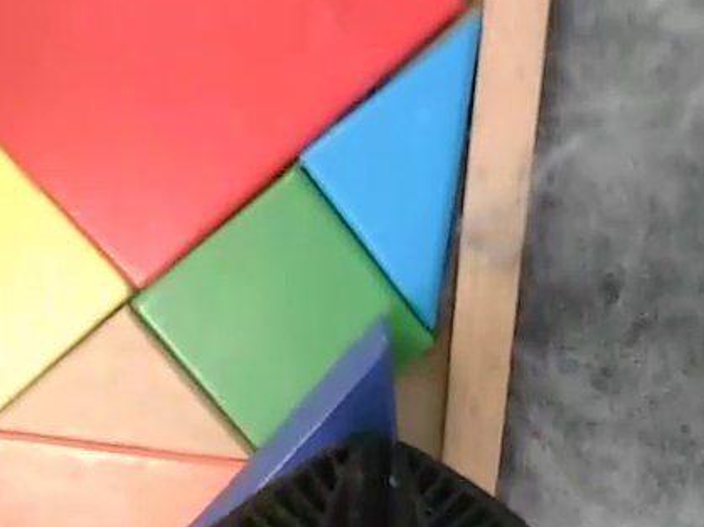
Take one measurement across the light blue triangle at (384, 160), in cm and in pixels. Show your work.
Real size: about 2.4 cm
Edges: (306, 150), (459, 171)
Size in pixels = sqrt((459 - 306)^2 + (171 - 150)^2) = 154 px
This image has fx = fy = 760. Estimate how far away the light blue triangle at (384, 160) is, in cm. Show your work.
Depth = focal length * real size / size in pixels = 760 * 2.4 / 154 = 11.8 cm
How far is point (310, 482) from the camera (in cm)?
10.9
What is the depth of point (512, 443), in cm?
13.8
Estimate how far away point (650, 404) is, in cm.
13.6
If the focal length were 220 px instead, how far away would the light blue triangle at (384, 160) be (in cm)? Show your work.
Depth = focal length * real size / size in pixels = 220 * 2.4 / 154 = 3.4 cm
